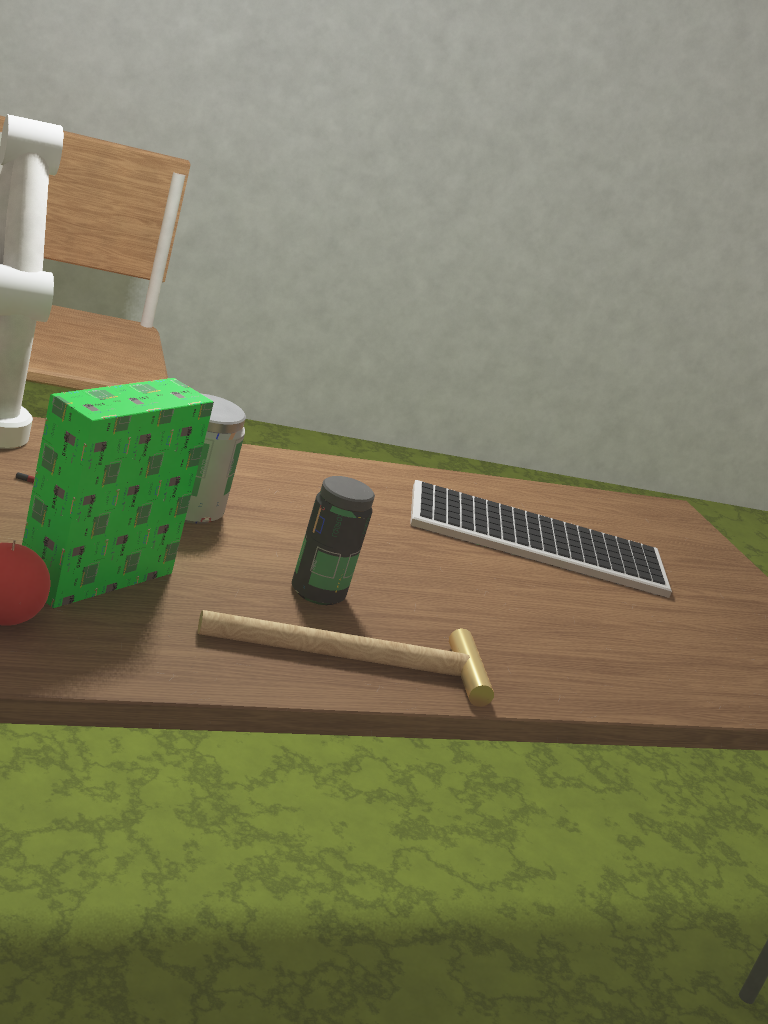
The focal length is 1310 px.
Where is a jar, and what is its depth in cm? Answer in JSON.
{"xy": [333, 540], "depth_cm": 141.6}
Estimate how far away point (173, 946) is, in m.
1.975
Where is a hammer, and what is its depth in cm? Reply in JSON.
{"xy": [360, 648], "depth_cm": 135.6}
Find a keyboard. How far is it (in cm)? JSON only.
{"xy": [538, 538], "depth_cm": 175.1}
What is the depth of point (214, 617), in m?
1.320
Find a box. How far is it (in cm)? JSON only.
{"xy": [114, 485], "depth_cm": 128.1}
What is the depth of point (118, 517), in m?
1.308
